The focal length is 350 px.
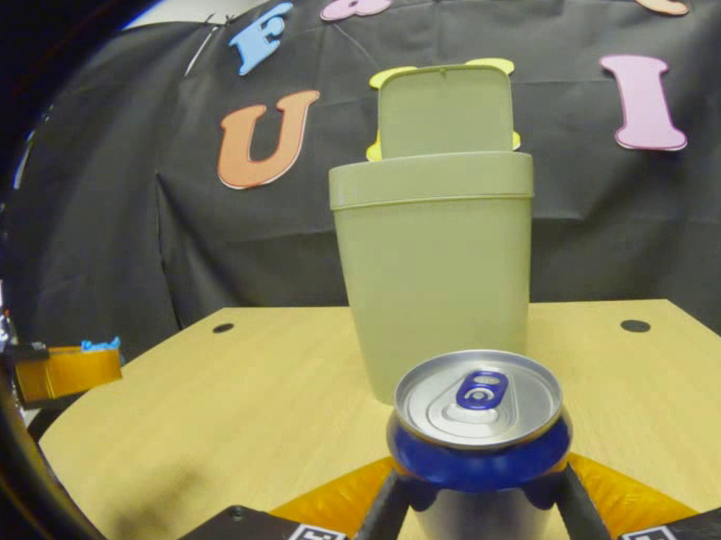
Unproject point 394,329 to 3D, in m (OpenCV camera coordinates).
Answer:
(0.034, 0.070, 0.343)

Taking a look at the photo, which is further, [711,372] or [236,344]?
[236,344]

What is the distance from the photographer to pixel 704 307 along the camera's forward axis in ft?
1.43

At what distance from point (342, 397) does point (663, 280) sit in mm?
691

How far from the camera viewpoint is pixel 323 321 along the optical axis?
0.70 m

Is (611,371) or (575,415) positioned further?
(611,371)

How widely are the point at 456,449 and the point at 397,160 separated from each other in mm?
269

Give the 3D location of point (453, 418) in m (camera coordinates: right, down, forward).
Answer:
(0.026, 0.052, 0.090)

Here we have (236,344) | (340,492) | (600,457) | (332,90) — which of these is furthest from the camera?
(332,90)

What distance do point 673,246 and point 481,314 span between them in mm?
555

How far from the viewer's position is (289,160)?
2.659 ft

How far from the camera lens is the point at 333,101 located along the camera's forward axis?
2.520 ft

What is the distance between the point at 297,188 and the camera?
81.0 cm

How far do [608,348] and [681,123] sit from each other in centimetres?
58.6

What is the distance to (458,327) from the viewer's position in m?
0.32

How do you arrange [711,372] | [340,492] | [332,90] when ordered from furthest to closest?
[332,90], [711,372], [340,492]

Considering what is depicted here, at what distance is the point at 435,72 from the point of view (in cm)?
40.6

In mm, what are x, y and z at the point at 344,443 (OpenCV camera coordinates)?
(-31, 200, 311)

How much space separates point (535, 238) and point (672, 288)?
34.6 centimetres

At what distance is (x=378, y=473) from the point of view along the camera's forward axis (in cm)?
11.5

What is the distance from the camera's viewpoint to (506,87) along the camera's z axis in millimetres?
378

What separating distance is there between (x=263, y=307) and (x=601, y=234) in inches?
33.22

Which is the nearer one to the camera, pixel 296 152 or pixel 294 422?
pixel 294 422
